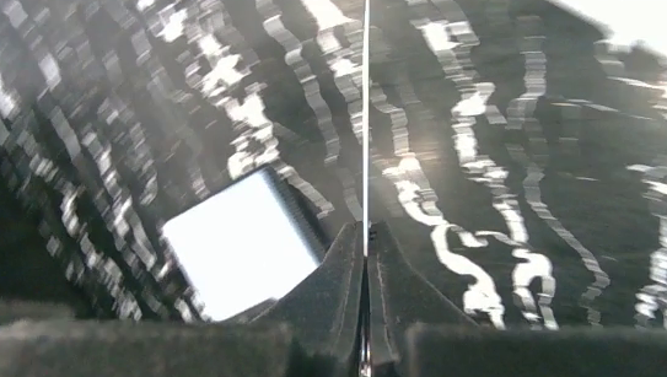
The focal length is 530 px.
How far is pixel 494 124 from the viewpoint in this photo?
0.888 ft

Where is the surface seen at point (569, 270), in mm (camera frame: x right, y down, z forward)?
(129, 45, 283)

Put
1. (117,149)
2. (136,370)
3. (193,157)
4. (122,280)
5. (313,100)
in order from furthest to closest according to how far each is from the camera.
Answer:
(122,280) > (117,149) > (193,157) > (313,100) > (136,370)

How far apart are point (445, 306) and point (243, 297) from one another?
39.1 centimetres

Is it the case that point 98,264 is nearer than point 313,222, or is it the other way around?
point 313,222

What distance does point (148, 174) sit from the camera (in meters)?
0.49

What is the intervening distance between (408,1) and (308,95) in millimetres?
94

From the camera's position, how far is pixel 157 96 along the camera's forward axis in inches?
16.75

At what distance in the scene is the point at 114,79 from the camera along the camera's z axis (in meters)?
0.45

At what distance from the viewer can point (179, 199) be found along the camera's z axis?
0.47 m

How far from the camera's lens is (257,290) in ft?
1.46

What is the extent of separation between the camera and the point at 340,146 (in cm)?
33.9

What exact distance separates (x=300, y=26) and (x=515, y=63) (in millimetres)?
131

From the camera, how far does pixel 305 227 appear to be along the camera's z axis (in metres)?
0.39

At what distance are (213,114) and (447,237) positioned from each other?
0.637 ft

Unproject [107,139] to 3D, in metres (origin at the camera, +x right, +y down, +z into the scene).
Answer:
(-0.205, -0.045, 0.498)

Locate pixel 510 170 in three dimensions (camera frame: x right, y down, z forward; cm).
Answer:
(9.4, -1.0, 27.7)

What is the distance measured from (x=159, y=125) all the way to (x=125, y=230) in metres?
0.16

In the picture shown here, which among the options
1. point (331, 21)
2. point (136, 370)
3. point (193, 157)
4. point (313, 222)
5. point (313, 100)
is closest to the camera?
point (136, 370)

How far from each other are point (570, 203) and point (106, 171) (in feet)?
1.41

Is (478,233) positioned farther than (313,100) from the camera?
No

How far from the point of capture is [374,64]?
0.975 feet

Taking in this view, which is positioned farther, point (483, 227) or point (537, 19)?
point (483, 227)
